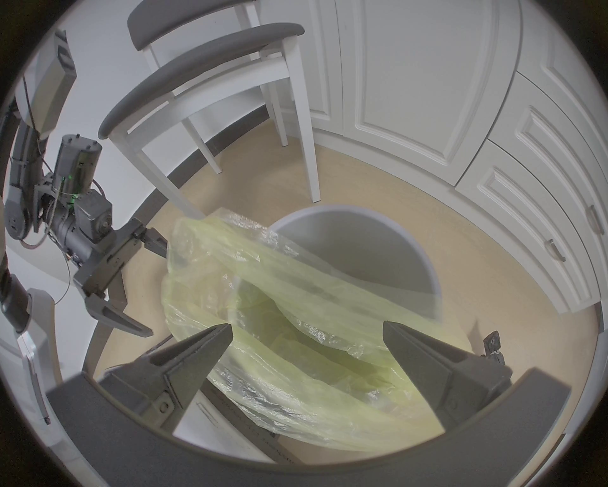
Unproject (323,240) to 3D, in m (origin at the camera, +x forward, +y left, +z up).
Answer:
(0.236, -0.028, 0.005)

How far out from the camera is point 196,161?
0.679 m

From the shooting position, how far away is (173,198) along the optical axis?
1.039 ft

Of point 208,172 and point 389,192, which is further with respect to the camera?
point 208,172

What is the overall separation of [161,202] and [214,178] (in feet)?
1.040

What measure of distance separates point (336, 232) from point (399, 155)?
41.1 cm

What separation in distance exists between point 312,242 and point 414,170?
1.488 feet

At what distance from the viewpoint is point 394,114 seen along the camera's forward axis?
33.6 cm

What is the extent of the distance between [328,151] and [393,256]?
57.1 cm

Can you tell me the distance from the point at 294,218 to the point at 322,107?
509 millimetres

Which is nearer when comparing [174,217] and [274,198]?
[274,198]

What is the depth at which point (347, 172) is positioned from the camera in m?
0.549

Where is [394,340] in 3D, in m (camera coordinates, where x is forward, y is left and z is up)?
(0.075, -0.050, -0.053)

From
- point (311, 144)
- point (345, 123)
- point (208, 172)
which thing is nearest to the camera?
point (311, 144)

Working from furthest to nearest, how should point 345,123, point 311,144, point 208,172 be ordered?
point 208,172
point 345,123
point 311,144

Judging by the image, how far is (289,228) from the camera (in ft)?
0.674

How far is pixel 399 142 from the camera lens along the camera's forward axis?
39.5 cm

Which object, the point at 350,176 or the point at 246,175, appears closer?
the point at 350,176

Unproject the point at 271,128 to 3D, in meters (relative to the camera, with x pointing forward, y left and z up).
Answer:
(0.777, 0.178, 0.630)

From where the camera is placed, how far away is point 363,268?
256 mm

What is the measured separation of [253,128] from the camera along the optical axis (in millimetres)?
812

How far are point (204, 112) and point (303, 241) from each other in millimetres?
841

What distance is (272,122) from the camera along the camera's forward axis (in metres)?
0.808
